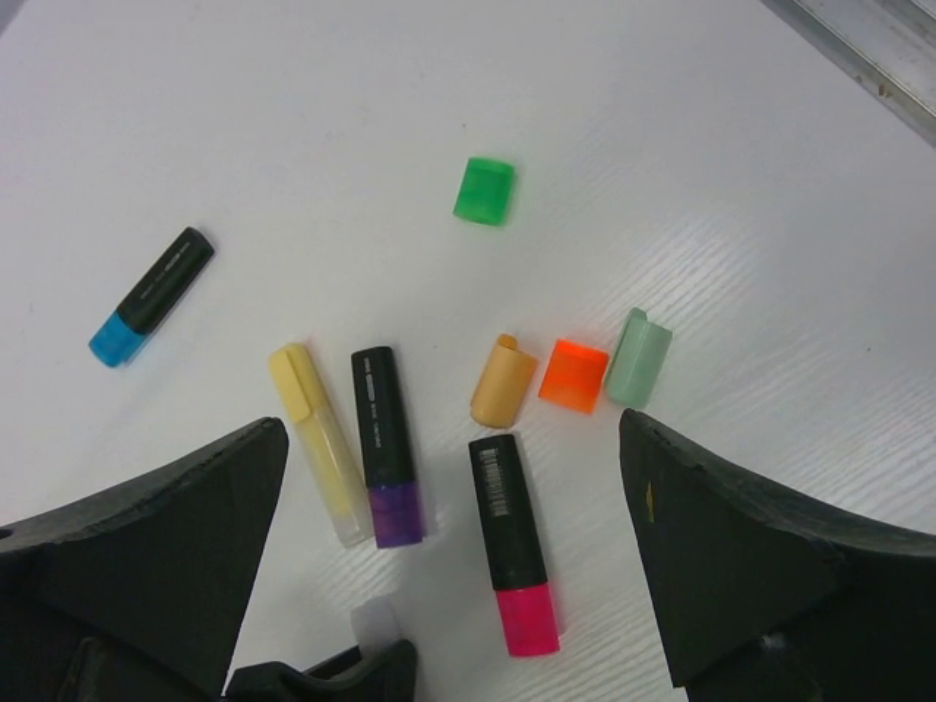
1. Does the end effector have to travel left to line up with the blue cap at column 114, row 342? Return JSON.
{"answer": true}
2. How far is the green cap at column 483, row 204 from where the fingertips are, in metres? Return JSON.
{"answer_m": 0.174}
3. Which one is closer to the fingertips here, the orange cap at column 574, row 376 or the pink cap at column 528, row 617? Return JSON.
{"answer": "orange cap"}
4. What is the remaining forward travel for the fingers to reach the purple cap at column 395, row 505, in metres? Return JSON.
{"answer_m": 0.050}
